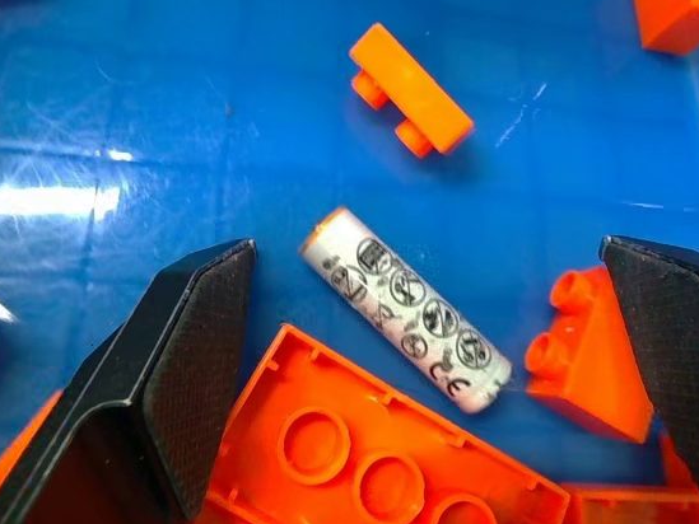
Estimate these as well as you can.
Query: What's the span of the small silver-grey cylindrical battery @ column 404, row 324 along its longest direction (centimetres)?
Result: Looks like 5.0 centimetres.
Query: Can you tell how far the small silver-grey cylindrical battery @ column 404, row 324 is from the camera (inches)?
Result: It's about 4.0 inches away.
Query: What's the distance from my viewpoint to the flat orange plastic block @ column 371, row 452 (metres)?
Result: The depth is 0.094 metres.
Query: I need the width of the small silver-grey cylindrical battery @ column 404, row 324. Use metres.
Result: 0.014 metres, roughly.
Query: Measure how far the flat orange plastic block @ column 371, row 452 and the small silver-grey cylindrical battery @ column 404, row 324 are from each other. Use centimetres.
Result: About 2.5 centimetres, straight-line.
